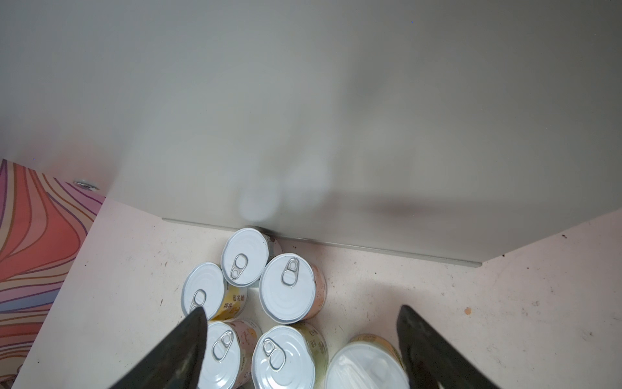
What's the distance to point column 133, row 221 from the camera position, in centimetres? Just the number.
51.0
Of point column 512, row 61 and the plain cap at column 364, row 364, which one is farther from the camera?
plain cap at column 364, row 364
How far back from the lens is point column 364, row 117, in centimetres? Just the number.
7.9
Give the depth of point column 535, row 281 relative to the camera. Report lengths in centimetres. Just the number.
23.7
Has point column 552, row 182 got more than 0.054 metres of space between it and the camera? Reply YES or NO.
YES
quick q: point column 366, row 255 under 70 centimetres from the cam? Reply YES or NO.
YES
